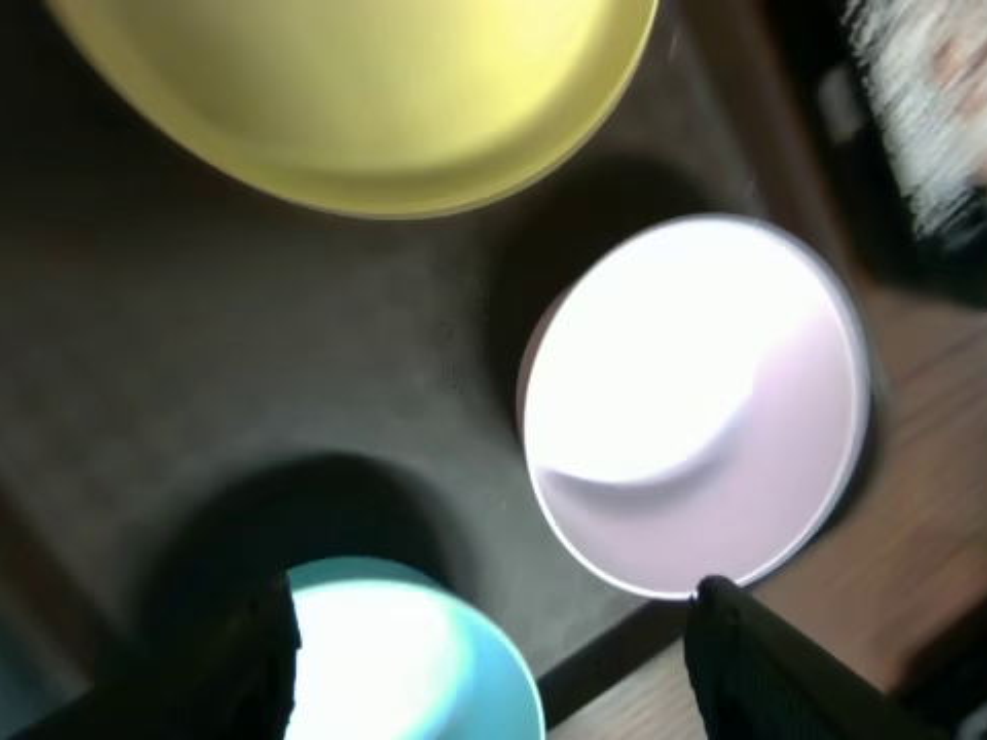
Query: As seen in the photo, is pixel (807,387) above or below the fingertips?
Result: Above.
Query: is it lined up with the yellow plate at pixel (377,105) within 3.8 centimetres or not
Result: No.
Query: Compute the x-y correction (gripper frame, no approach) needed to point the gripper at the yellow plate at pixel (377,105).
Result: Left: 3.7 centimetres and up: 5.5 centimetres.
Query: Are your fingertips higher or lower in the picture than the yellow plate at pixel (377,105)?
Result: Lower.
